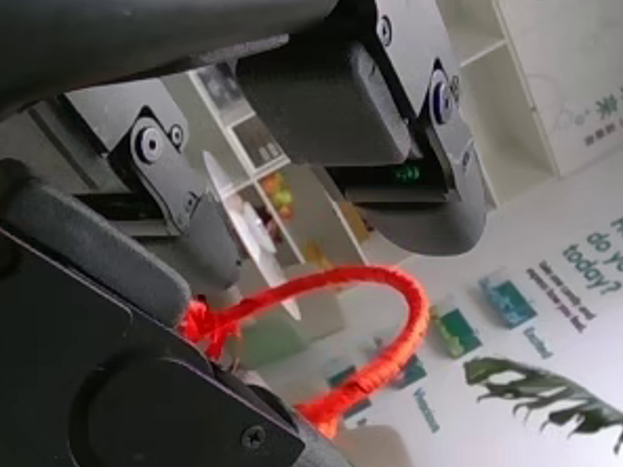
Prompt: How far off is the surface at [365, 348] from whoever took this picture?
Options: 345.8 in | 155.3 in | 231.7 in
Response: 155.3 in

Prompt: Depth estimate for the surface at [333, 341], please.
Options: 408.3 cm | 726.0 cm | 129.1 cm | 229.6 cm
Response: 408.3 cm

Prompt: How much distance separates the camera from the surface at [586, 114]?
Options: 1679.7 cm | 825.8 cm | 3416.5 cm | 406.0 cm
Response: 406.0 cm

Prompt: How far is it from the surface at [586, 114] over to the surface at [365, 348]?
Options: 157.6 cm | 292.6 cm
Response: 157.6 cm

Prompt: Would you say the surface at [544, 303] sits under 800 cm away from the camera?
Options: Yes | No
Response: Yes

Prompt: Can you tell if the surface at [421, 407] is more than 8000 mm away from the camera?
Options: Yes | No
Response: No

